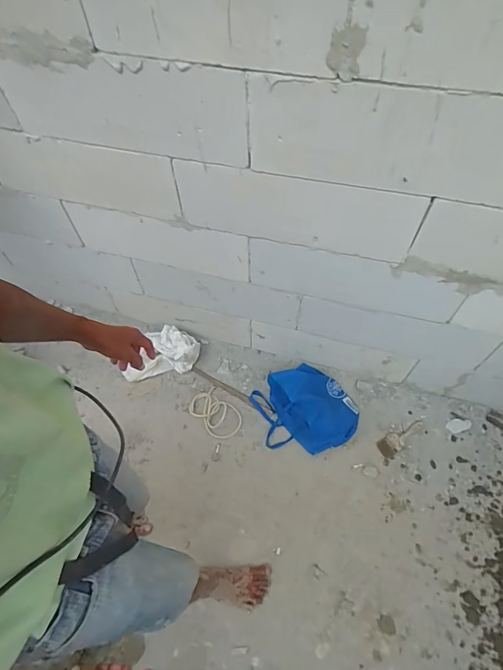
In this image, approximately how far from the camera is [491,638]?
1040 millimetres

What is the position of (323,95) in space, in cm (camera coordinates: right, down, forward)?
(13.3, -44.2, 67.9)

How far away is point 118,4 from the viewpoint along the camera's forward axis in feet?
2.188

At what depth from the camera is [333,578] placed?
111.1cm

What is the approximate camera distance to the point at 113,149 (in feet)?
3.011

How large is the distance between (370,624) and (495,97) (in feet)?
4.255

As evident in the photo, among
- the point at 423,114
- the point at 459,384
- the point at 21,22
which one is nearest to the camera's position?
the point at 423,114

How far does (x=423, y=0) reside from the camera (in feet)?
1.736

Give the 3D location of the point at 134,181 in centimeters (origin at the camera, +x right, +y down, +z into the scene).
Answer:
(-31.4, -41.1, 98.7)

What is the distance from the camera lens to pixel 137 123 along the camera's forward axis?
84.3cm

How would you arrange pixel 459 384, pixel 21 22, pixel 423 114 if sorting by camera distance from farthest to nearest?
pixel 459 384, pixel 21 22, pixel 423 114

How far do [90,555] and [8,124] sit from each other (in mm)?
1039

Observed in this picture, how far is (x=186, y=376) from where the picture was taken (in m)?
1.482

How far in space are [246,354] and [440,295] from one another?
775 millimetres

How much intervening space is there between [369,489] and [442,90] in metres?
1.120

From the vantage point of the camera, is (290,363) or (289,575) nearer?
(289,575)

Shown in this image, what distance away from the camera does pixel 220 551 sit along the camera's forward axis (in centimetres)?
114.7

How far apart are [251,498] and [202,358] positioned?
57.7cm

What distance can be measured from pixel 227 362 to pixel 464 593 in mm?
1068

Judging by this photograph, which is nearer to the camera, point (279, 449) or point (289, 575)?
point (289, 575)

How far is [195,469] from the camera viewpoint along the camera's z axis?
130.3 centimetres

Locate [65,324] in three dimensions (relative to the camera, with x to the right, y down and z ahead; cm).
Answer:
(-28.3, -1.6, 56.2)

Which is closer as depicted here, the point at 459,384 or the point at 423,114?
the point at 423,114
